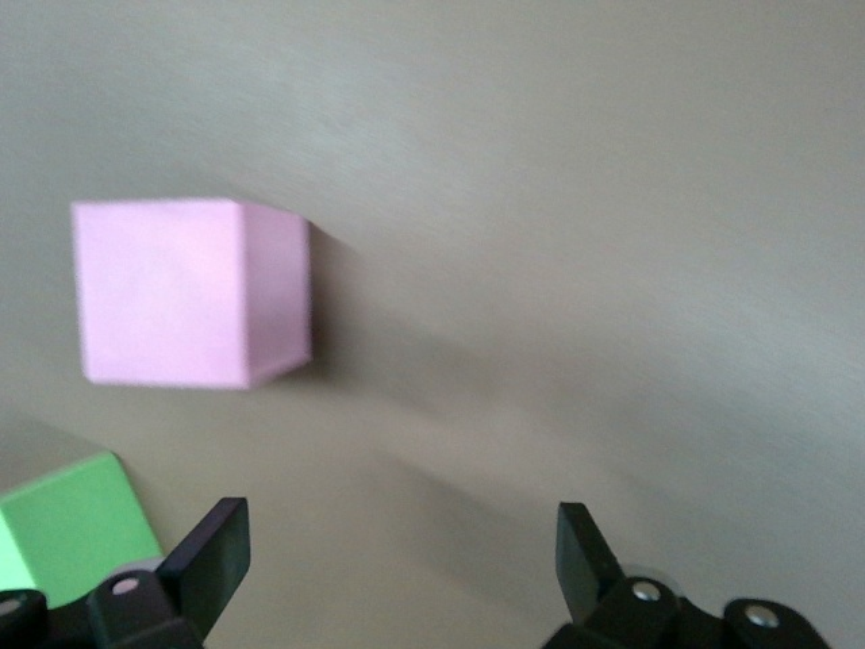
I'd like to know the width of the purple block.
a: 0.08 metres
b: 0.15 metres
a
